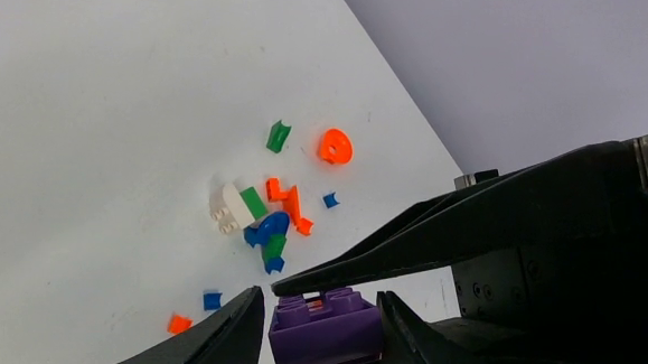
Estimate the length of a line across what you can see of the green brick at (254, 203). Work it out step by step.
True size ≈ 3.1 cm
Edge pixels: (246, 189), (262, 216)
Size in the image = sqrt((262 - 246)^2 + (216 - 189)^2) = 31 px
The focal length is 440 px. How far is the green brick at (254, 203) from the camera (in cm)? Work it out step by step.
Depth = focal length * true size / size in the image = 440 * 3.1 / 31 = 44.0 cm
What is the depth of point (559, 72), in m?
0.63
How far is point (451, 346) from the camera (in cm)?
9.5
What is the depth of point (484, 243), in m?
0.12
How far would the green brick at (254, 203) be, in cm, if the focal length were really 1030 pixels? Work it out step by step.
Depth = focal length * true size / size in the image = 1030 * 3.1 / 31 = 103.0 cm
